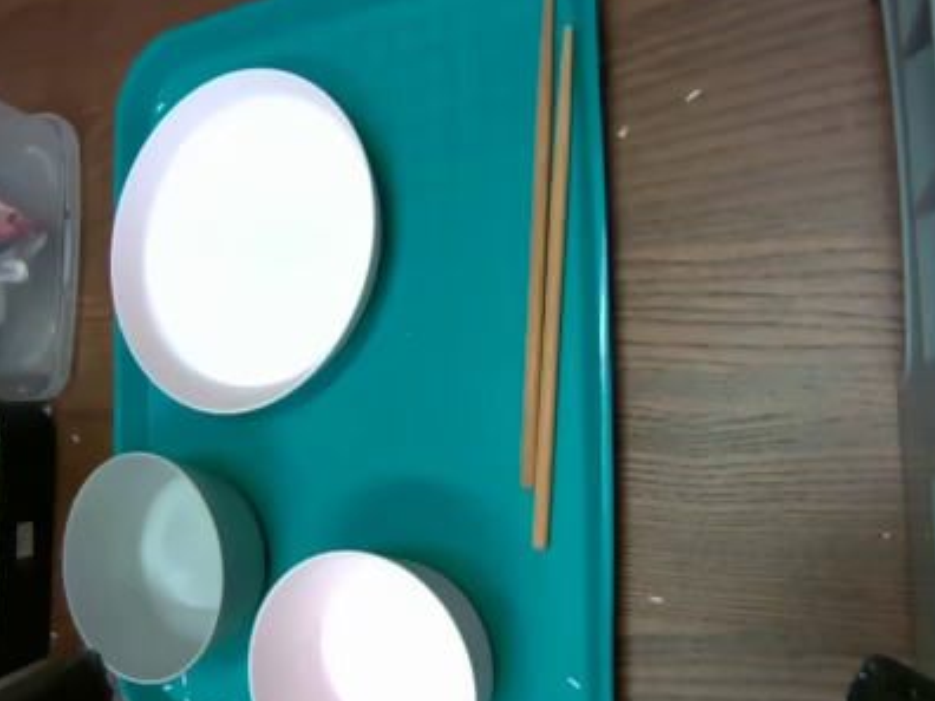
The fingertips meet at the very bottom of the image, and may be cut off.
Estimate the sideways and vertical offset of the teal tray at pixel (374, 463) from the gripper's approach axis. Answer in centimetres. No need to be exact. It's 5 centimetres to the left and 12 centimetres down.
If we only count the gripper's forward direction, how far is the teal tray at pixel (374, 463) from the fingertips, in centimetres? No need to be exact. 28 centimetres forward.
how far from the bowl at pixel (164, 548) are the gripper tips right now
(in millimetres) My estimate: 404 millimetres.
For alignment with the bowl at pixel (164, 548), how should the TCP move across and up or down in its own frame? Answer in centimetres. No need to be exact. Aligning the claw with the bowl at pixel (164, 548) in the tool frame takes 19 centimetres to the left and 19 centimetres down.
